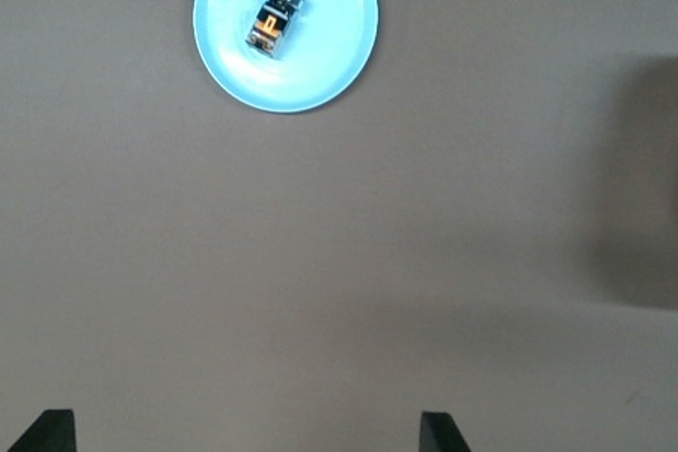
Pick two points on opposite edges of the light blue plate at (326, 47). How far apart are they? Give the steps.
Physical size ≈ 18.5 cm
Edge pixels: (193, 17), (377, 17)
Size in pixels = 377 - 193 = 184 px
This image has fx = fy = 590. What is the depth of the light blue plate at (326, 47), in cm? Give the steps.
Distance = focal length × physical size / size in pixels = 590 × 18.5 / 184 = 59.3 cm
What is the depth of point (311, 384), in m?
0.657
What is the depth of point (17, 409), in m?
0.690
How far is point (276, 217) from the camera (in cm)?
63.1
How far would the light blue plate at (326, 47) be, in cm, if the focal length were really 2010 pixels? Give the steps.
Distance = focal length × physical size / size in pixels = 2010 × 18.5 / 184 = 202.1 cm
